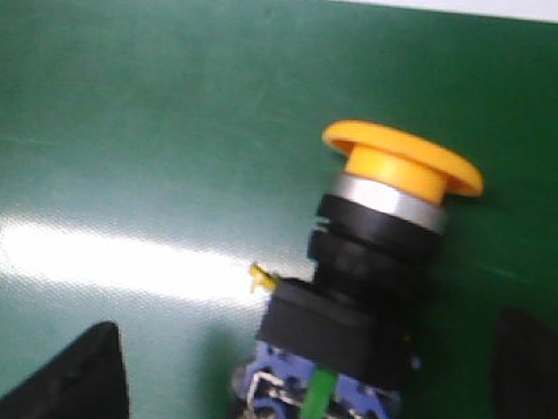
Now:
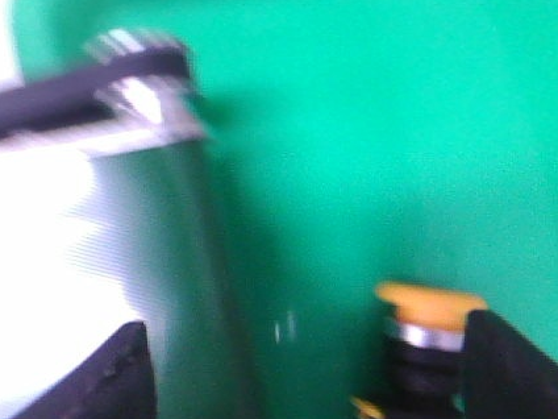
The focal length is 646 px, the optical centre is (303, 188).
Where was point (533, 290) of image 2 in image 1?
out of view
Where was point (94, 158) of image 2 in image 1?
out of view
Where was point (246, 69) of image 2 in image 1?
out of view
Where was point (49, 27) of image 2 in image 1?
out of view
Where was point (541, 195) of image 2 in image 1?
out of view
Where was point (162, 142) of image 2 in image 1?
out of view
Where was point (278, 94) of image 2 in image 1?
out of view
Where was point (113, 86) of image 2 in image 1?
out of view
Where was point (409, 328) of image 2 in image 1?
moved
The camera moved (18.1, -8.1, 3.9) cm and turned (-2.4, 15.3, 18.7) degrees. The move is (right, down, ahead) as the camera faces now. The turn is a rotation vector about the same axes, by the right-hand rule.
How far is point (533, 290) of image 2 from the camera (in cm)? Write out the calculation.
In image 1: out of view, so can't triangulate
Estimated depth ≈ 24.9 cm
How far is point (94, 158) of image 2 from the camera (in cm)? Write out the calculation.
In image 1: out of view, so can't triangulate
Estimated depth ≈ 17.0 cm
